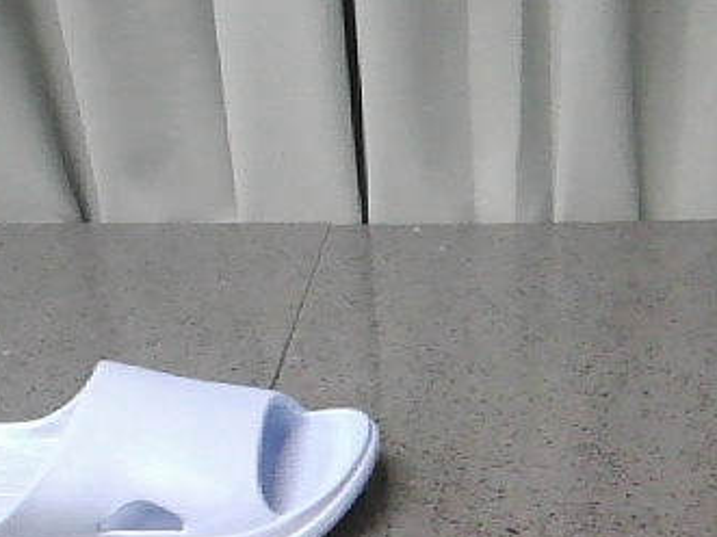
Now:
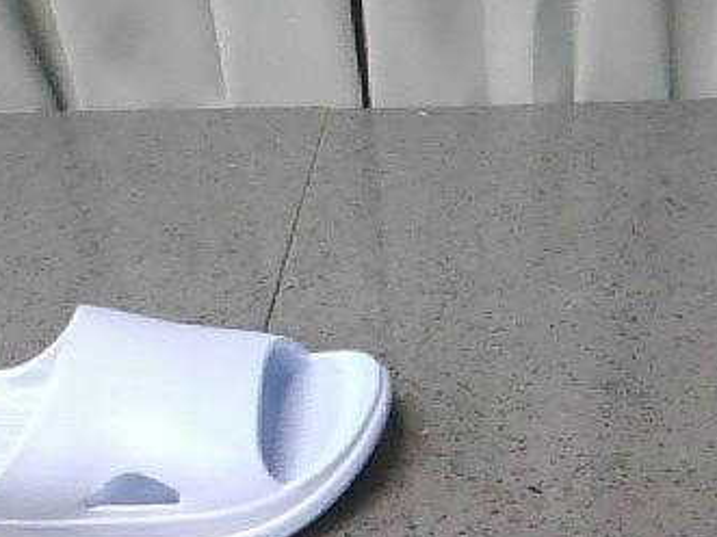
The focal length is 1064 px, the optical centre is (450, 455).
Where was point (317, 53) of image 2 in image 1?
[321, 175]
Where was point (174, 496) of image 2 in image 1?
[179, 524]
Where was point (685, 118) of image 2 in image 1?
[652, 235]
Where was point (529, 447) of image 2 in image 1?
[508, 496]
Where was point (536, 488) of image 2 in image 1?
[513, 530]
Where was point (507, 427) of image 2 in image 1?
[488, 480]
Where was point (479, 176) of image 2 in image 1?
[466, 279]
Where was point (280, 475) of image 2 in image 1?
[277, 508]
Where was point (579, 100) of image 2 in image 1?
[557, 221]
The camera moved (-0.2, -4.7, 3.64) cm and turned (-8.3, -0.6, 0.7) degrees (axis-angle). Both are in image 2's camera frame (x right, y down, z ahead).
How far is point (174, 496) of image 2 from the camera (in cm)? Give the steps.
Match in image 1: (179, 524)
Lens distortion: small
Without the rotation = (179, 524) rotated by (8.3, 0.6, -0.7) degrees = (191, 373)
Shift in y = 373 - 496 = -123 px
Pixels from centre = 373 - 455 = -82 px
Depth = (focal length · move down - pixels from centre · move ahead) / shift = (1064 · (-4.7) - (-82) · 3.64) / (-123) = (-5000.8 - (-298.48)) / (-123) = -4702.32 / (-123) = 38.2 cm
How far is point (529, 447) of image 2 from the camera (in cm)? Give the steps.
Match in image 1: (508, 496)
Lens distortion: small
Without the rotation = (508, 496) rotated by (8.3, 0.6, -0.7) degrees = (519, 341)
Shift in y = 341 - 447 = -106 px
Pixels from centre = 341 - 455 = -114 px
Depth = (focal length · move down - pixels from centre · move ahead) / shift = (1064 · (-4.7) - (-114) · 3.64) / (-106) = (-5000.8 - (-414.96)) / (-106) = -4585.84 / (-106) = 43.3 cm
